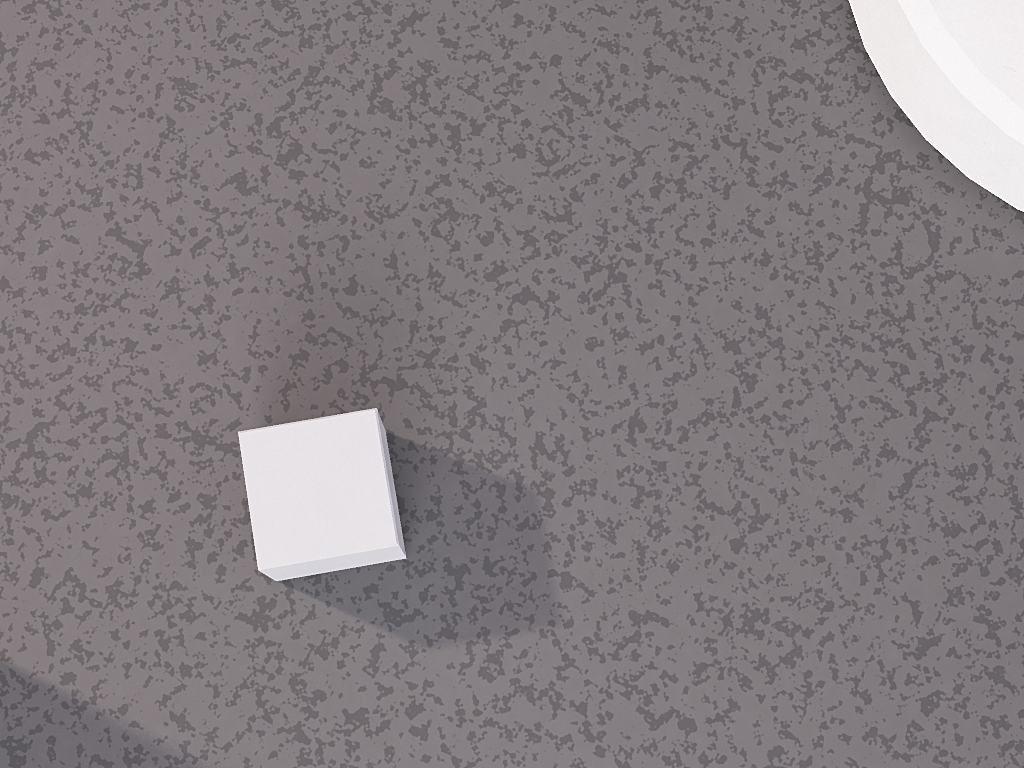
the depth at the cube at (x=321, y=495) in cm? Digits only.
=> 31.4
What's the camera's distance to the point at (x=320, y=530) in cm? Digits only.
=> 31.3
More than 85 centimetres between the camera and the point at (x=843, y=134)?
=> no
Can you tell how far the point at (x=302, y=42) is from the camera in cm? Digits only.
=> 36.1
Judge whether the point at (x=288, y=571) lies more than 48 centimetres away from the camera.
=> no
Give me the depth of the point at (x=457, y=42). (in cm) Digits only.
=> 36.2
